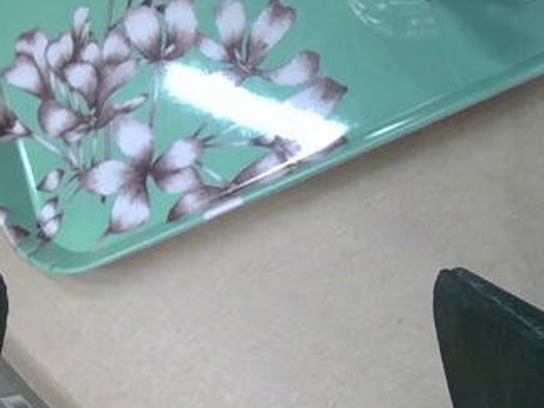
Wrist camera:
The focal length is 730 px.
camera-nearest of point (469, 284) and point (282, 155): point (469, 284)
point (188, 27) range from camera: 344 millimetres
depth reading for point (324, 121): 316 millimetres
